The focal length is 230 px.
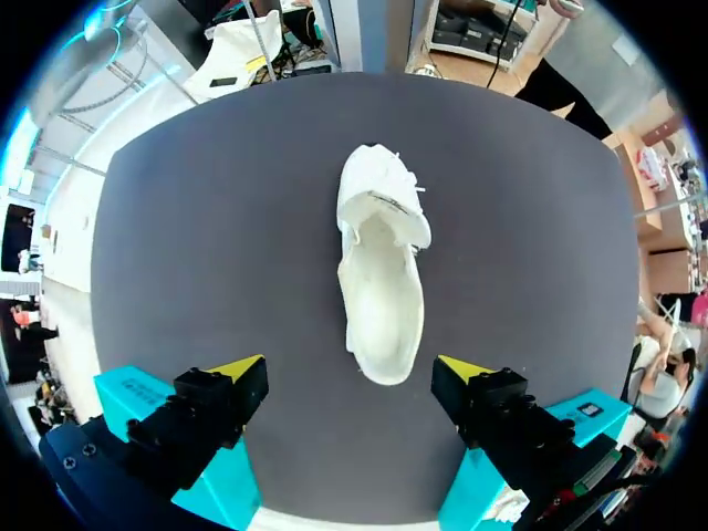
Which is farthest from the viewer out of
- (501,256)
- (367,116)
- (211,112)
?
(211,112)

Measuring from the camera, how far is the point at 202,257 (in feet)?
1.115

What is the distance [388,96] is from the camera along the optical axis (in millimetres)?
327

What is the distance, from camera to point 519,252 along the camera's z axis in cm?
29.8

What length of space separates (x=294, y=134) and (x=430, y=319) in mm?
360

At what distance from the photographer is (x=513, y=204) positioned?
0.990 feet

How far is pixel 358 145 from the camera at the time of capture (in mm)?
326

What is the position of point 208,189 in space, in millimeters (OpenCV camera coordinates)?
(-257, -146, 345)

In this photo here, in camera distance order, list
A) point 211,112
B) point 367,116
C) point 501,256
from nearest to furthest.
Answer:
point 501,256 → point 367,116 → point 211,112

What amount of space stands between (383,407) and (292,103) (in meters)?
0.537

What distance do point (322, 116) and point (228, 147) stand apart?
182 millimetres

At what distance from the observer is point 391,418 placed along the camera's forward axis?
304 mm

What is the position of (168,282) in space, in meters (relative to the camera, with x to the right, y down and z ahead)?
(-0.349, 0.022, 0.346)

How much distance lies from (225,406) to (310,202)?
304mm

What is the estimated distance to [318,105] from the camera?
336 millimetres

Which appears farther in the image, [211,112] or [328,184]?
[211,112]

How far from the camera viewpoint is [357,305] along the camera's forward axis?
0.227 meters

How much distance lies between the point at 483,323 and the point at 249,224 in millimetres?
385

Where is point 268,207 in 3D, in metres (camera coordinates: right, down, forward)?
(-0.128, -0.097, 0.333)

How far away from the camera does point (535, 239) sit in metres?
0.295

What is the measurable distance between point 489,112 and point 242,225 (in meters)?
0.492

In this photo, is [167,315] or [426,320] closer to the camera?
[426,320]
